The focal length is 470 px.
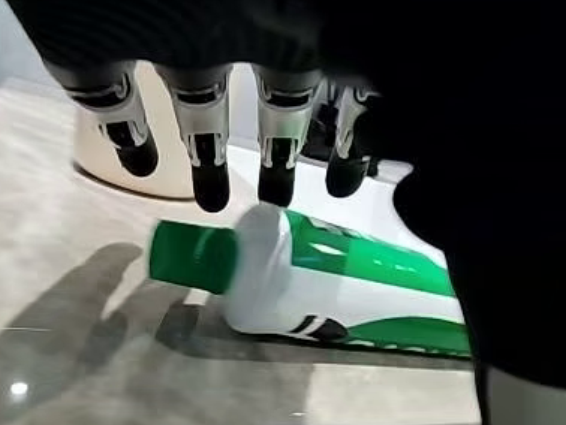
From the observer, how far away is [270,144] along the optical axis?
0.162 meters

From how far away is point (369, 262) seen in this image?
180 millimetres

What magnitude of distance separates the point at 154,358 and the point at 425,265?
116 millimetres

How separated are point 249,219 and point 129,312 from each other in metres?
0.052

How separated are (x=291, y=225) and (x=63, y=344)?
0.264 ft

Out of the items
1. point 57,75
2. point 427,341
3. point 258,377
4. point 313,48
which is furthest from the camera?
point 427,341

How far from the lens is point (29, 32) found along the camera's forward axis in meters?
0.076

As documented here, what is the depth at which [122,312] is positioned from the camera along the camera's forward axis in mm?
155

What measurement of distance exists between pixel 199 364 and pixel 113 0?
0.110 metres

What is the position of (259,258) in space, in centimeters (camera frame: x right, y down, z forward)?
(-0.8, 1.5, 15.4)

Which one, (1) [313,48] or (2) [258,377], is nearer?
(1) [313,48]

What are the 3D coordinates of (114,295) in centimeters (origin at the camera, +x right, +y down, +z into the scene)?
(-6.1, 3.0, 16.4)

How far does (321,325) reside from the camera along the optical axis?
163 millimetres

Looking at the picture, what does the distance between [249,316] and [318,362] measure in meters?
0.033

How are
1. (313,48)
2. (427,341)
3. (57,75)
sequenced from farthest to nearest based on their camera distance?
(427,341) > (57,75) > (313,48)

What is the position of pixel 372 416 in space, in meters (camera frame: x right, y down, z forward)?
(0.030, 0.069, 0.152)

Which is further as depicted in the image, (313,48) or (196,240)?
(196,240)

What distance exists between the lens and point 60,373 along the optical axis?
0.378 feet

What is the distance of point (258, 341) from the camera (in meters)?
0.163

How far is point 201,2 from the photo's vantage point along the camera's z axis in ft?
0.221

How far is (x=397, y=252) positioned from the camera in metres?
0.192
